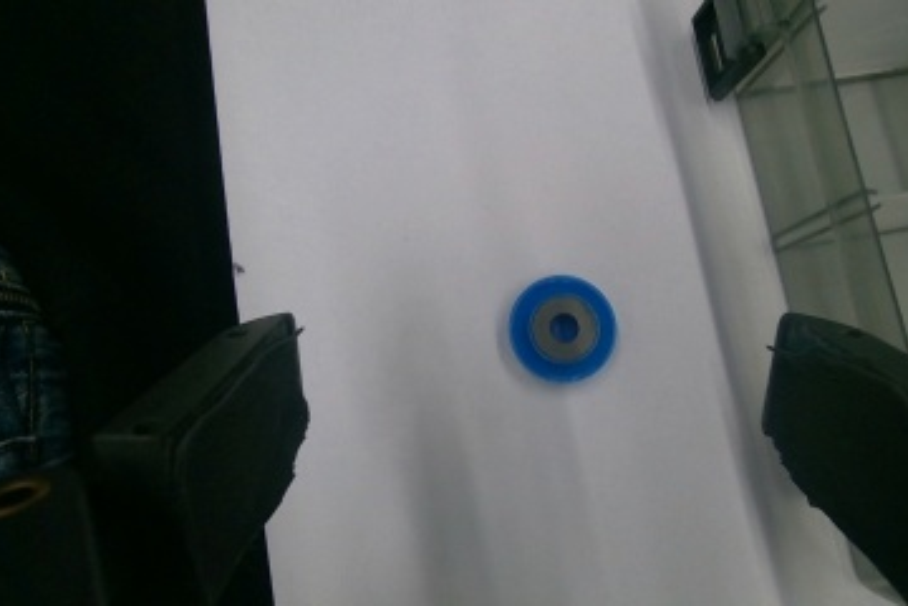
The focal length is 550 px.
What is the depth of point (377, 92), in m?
0.16
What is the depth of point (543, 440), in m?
0.15
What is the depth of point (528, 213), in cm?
15.8
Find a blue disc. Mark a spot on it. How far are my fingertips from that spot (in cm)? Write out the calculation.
Where the fingertips would meet: pixel (526, 345), depth ≈ 11.2 cm
Blue disc: pixel (563, 326), depth ≈ 14.8 cm
Ahead = object depth - fingertip depth = 14.8 - 11.2 = 3.6 cm
Right of the fingertips ≈ 1.3 cm
Down from the fingertips ≈ -0.2 cm
Distance = √(ahead² + right² + down²) = √(3.6² + 1.3² + (-0.2)²) = 3.8 cm
